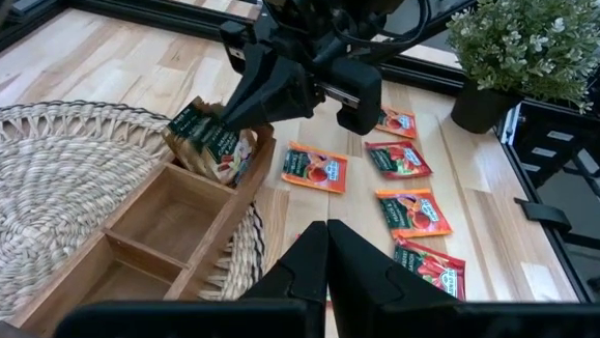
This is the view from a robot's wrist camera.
Is point 288,191 farther from the camera than point 217,240, or is it the other way around? Answer in a sentence.
Answer: Of point 288,191 and point 217,240, the one sitting further away is point 288,191.
how much further back is point 364,168 compared to point 301,75
Give it in cm. Round it. Answer in a sentence.
Answer: Point 364,168 is more remote from the camera than point 301,75 by 14 centimeters.
Give an estimate of the distance between point 217,240 and point 301,75. Give it in cm. Round it. Answer in a sentence.
Answer: A string stretched from point 217,240 to point 301,75 would measure 15 centimeters.
Of point 475,44 and point 39,180, which lies nearer to the camera? Answer in a sentence.
Answer: In the depth comparison of point 475,44 and point 39,180, the closer one is point 39,180.
If you stretched a string from point 287,88 straight to point 288,191, how long would it be in cm? Round it. Answer in a sentence.
Answer: Measured in 3D, the distance from point 287,88 to point 288,191 is 12 centimeters.
How far away from the viewer does point 287,88 sit in cm? Round it. Answer in a sentence.
Answer: From where the picture was taken, point 287,88 is about 30 centimeters away.
